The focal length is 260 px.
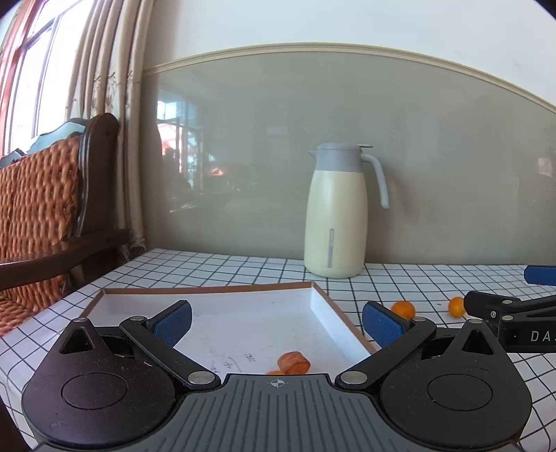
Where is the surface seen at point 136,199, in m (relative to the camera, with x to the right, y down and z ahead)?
(-0.414, -0.120, 0.674)

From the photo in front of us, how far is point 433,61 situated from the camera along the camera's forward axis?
49.0cm

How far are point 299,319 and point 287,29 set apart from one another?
72.7 centimetres

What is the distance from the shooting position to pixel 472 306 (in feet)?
0.50

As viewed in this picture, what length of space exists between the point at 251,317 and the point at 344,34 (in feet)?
2.39

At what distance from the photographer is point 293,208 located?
0.65 m

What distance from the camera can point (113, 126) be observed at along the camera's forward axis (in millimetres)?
585

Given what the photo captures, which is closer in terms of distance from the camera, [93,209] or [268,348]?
[268,348]

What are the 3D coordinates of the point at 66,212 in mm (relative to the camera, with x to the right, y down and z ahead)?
(-555, -74, 513)

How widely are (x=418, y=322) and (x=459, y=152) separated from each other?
2.235ft

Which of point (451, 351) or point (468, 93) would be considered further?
point (468, 93)

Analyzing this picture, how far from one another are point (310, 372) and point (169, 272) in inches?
15.59

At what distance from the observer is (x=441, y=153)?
55.5 cm

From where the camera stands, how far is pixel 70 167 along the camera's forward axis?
0.52 metres

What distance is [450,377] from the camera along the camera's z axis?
0.172ft

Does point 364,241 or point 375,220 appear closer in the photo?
point 364,241

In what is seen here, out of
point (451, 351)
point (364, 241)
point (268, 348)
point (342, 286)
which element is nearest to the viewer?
point (451, 351)

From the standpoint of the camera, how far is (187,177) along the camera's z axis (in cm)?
67.4

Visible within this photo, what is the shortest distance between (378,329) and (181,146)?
0.70 m

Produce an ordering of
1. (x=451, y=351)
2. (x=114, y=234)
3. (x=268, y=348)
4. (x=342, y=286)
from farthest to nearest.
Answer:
(x=114, y=234)
(x=342, y=286)
(x=268, y=348)
(x=451, y=351)

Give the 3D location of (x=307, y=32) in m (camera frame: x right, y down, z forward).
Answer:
(0.079, -0.573, 0.544)

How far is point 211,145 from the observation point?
25.38 inches

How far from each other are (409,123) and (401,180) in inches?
6.02
